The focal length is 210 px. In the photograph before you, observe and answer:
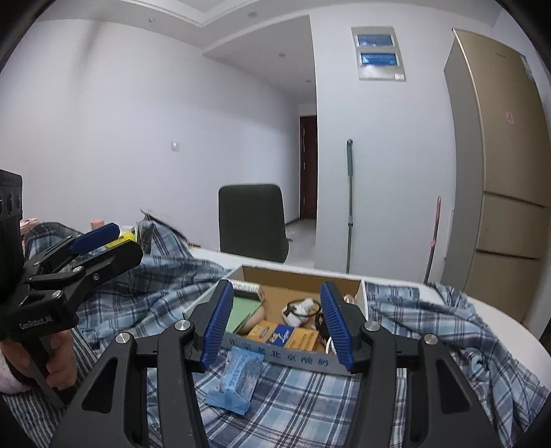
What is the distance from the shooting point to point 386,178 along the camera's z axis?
1176 mm

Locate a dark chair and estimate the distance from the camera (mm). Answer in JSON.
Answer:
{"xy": [253, 222], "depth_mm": 1169}

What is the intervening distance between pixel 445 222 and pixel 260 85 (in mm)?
3002

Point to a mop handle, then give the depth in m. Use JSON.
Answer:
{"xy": [350, 203], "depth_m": 1.322}

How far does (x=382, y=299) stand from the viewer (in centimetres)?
34.8

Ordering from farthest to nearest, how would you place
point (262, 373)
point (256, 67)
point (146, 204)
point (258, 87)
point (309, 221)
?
1. point (309, 221)
2. point (258, 87)
3. point (256, 67)
4. point (146, 204)
5. point (262, 373)

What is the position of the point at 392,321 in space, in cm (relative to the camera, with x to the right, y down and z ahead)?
(19.4, 15.0, 28.6)

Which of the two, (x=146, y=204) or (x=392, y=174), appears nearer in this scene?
(x=392, y=174)

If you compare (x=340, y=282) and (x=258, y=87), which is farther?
(x=258, y=87)

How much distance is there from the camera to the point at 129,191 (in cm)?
139.2

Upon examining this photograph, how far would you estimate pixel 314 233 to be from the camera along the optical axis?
11.853 feet

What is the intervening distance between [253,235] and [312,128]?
3468 mm

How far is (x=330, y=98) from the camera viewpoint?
4.001ft

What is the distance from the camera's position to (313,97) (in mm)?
3397

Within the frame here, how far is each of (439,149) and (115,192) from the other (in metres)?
2.286

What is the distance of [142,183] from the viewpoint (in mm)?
1492

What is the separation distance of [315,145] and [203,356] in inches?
168.40

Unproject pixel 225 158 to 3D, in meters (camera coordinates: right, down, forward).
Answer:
(-0.577, -0.842, 2.338)

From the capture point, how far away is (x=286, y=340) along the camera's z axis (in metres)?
0.246

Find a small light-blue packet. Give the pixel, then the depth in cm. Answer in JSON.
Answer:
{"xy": [238, 379], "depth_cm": 16.6}
